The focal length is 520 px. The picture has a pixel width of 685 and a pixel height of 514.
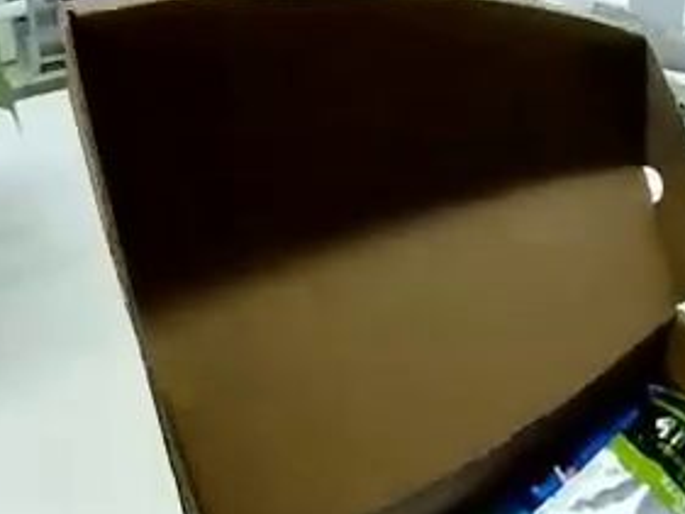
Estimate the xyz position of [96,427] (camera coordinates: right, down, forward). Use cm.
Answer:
(-14.0, 9.9, 26.2)

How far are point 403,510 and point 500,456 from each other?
0.05m

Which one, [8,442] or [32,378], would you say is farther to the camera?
[32,378]

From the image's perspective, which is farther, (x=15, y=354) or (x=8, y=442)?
(x=15, y=354)

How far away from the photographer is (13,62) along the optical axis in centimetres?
249.3

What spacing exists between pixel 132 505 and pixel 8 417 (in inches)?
4.14

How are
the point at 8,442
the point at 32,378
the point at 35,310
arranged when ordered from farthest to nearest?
the point at 35,310 > the point at 32,378 > the point at 8,442

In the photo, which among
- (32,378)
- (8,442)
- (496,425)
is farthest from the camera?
(32,378)

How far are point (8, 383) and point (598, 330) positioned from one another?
348 mm

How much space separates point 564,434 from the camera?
0.23 meters

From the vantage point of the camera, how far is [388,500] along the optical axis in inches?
6.31

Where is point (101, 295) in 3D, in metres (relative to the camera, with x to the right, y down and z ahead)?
(-0.179, 0.027, 0.355)

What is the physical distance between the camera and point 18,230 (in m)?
0.42

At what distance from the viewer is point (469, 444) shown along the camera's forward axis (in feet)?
0.59

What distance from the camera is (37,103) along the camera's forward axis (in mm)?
732

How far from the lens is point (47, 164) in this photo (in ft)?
1.76

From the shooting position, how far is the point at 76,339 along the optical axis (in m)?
0.32

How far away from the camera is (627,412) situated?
25.0 cm

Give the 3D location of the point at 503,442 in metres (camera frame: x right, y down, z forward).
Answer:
(0.066, 0.069, 0.187)

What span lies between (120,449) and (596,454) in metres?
0.26

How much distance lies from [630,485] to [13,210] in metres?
0.56

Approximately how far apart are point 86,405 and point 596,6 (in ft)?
17.67
